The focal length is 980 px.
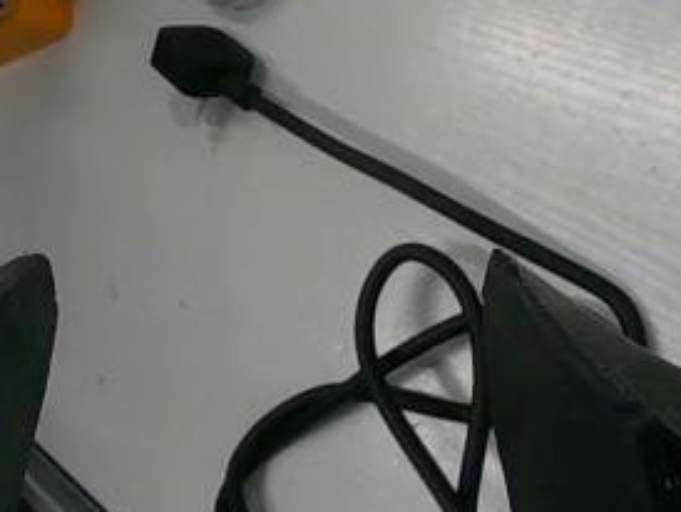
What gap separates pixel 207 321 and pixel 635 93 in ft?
0.646

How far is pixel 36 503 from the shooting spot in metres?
0.463

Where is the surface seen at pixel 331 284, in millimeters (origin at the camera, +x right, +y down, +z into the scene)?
(-4, 10, 381)

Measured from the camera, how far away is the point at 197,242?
0.422 m

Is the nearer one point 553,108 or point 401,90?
point 553,108

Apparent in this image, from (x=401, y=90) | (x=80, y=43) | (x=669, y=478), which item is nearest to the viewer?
(x=669, y=478)

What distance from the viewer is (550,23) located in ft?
1.114

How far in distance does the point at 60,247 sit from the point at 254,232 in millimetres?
121

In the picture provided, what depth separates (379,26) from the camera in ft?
1.247

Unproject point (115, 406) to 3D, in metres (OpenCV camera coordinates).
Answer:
(-0.101, 0.067, 0.440)

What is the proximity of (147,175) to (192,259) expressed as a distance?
50 millimetres

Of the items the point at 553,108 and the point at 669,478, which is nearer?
the point at 669,478

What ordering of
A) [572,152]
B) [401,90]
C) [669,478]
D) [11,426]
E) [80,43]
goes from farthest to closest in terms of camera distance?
[80,43]
[401,90]
[572,152]
[11,426]
[669,478]

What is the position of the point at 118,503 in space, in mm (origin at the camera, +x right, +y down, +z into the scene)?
(-98, 107, 434)

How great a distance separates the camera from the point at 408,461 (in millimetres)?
355

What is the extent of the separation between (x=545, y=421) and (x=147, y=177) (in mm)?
354

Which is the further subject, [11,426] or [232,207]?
[232,207]

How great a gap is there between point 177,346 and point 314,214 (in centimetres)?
8.8

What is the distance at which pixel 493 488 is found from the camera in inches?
13.22

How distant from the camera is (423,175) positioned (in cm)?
36.3

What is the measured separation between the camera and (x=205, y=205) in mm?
422

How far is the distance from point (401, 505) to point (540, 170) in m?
0.128

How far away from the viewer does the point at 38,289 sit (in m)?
0.139
